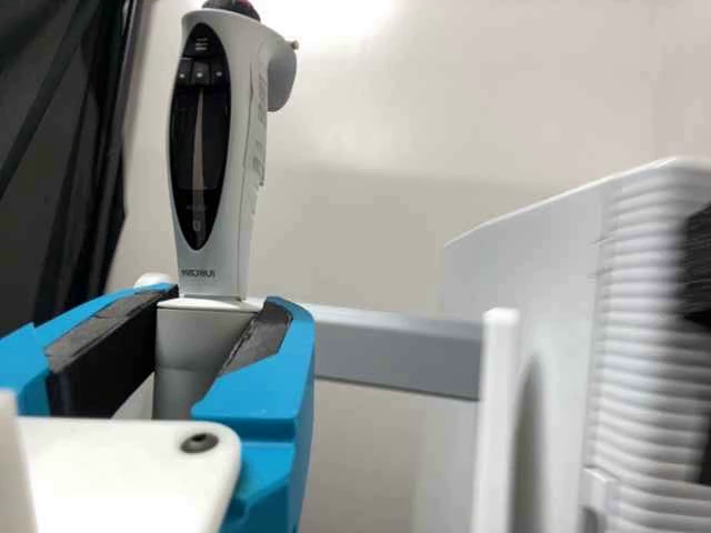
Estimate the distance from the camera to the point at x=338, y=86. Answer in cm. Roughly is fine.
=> roughly 109 cm
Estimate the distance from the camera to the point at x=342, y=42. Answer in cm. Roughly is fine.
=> roughly 110 cm
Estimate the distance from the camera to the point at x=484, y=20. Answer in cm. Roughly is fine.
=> roughly 105 cm
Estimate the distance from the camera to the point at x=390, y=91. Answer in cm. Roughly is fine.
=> roughly 107 cm
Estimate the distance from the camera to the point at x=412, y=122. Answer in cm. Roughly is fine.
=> roughly 105 cm
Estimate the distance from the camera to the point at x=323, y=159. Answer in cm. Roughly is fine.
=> roughly 107 cm
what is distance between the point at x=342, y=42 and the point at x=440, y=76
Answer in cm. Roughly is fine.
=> roughly 24 cm
